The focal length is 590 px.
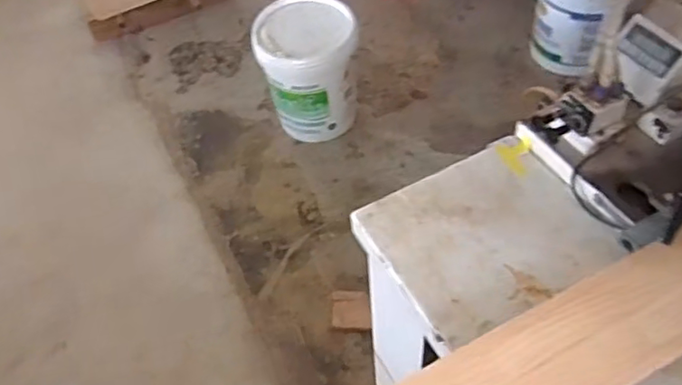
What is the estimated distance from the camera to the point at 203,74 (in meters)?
2.127

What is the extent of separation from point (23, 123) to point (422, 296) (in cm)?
185.4

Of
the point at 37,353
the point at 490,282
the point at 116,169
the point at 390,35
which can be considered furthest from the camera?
the point at 390,35

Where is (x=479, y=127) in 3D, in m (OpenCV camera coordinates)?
(0.453, -0.213, 1.971)

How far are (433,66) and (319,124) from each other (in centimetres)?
55.2

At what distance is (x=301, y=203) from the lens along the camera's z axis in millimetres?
1737

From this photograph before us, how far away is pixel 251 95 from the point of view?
2007 millimetres

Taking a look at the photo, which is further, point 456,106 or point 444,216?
point 456,106

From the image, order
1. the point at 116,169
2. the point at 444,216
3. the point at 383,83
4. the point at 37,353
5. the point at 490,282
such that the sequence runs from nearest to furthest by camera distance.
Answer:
the point at 490,282 < the point at 444,216 < the point at 37,353 < the point at 116,169 < the point at 383,83

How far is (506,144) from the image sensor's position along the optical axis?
77.4 centimetres

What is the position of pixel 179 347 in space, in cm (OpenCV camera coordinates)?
(-38.6, 36.9, 139.6)

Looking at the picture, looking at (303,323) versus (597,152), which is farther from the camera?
(303,323)

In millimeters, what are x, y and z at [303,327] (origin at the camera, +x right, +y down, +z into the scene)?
(-96, 343, 1501)

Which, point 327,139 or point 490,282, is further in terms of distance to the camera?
point 327,139

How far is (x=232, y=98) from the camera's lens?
6.600 ft

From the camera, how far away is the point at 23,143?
1949mm

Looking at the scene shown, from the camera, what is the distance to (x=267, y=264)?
66.42 inches

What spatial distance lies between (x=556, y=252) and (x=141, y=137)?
1.534 m

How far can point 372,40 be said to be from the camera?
2.290 metres

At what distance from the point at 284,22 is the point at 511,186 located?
3.819 feet

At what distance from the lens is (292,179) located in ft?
5.823

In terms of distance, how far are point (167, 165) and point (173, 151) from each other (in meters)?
0.072

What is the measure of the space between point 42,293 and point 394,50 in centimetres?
144.1
